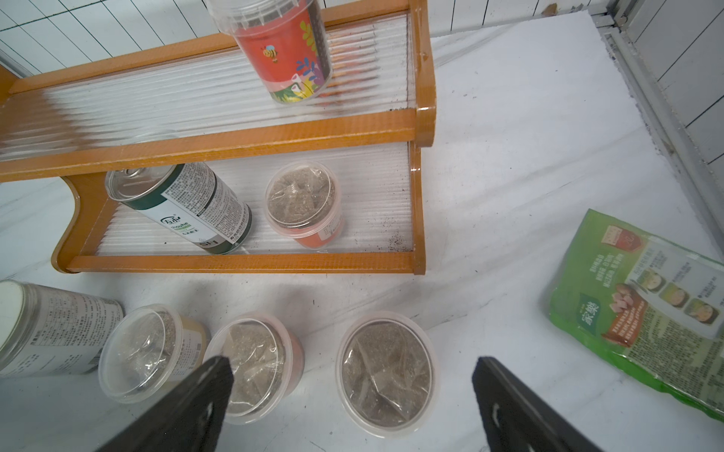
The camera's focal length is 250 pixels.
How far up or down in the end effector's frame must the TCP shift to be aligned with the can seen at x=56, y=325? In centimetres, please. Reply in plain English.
The TCP, moving up or down in the tool frame to center on the can seen at x=56, y=325, needs to go 11.1 cm down.
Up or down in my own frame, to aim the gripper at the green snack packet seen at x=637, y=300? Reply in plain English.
To aim directly at the green snack packet seen at x=637, y=300, the end effector must shift, in its own frame, down.
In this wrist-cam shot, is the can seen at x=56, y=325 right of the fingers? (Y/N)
N
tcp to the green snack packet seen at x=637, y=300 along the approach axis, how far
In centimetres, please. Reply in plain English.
The forward offset of the green snack packet seen at x=637, y=300 from the gripper's fingertips along the gripper's pointing direction is 10.3 cm.
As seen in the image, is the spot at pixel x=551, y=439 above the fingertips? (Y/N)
N.
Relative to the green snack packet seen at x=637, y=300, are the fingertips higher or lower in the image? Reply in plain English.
In the image, the fingertips appear lower than the green snack packet seen at x=637, y=300.
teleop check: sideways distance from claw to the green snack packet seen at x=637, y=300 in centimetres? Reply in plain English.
For the fingers to line up with the green snack packet seen at x=637, y=300, the hand should shift 23.6 cm to the right.
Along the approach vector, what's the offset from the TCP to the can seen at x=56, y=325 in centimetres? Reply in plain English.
Measured along the approach axis, the fingertips are short of the can seen at x=56, y=325 by 12.2 cm.
